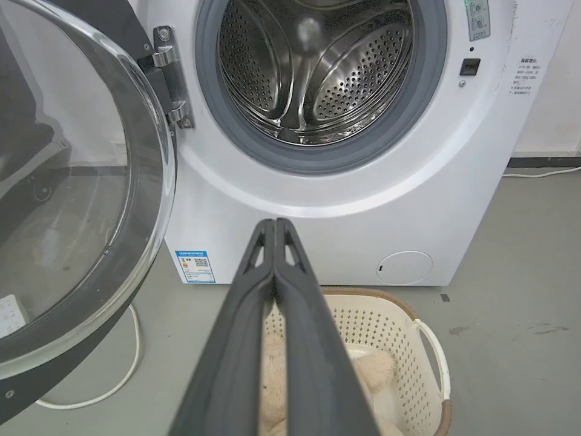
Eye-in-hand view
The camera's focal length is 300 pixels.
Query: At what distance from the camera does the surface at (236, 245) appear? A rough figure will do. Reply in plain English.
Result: About 24 inches.
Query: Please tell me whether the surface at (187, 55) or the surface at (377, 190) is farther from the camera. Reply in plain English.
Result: The surface at (377, 190), I'd say.
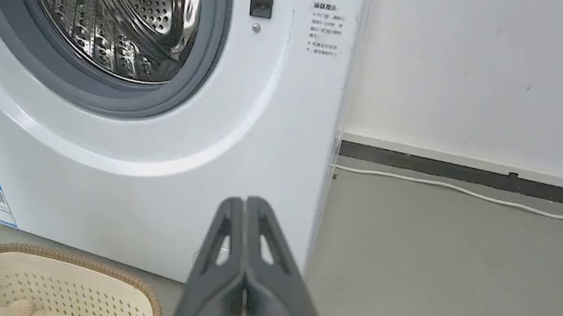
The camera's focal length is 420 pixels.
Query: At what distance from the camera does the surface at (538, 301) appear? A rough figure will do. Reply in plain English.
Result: About 30 inches.
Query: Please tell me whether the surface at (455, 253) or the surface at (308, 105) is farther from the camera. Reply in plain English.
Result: The surface at (455, 253), I'd say.
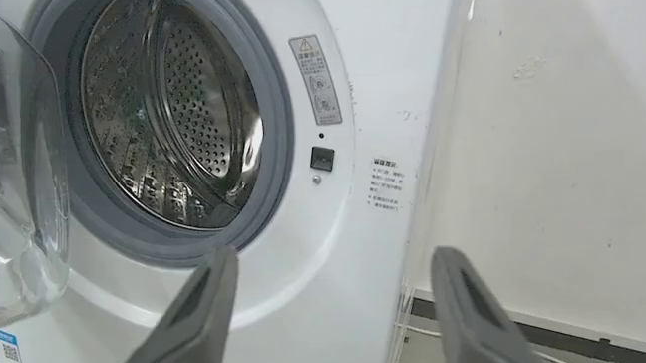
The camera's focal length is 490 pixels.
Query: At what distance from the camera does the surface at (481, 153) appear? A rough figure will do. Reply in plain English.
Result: About 37 inches.
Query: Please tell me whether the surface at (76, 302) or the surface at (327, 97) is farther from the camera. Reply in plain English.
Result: The surface at (76, 302), I'd say.
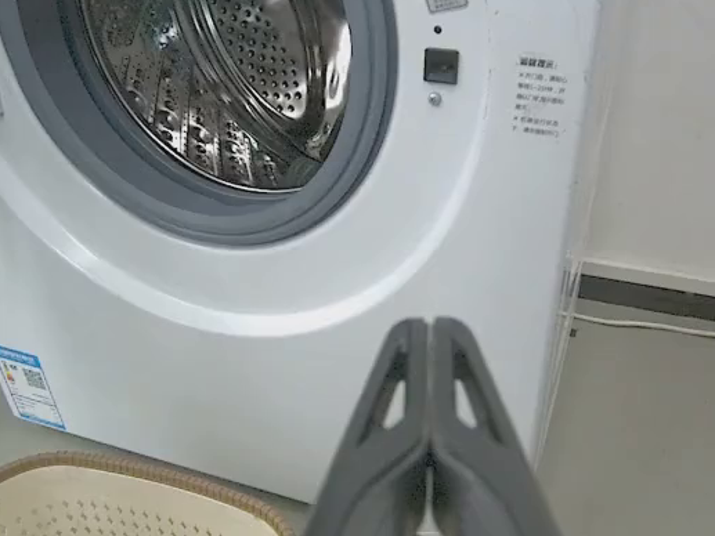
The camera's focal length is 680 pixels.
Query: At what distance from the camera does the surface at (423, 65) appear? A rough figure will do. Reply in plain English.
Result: About 18 inches.
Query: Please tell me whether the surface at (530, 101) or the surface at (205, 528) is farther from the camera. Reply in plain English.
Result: The surface at (205, 528), I'd say.
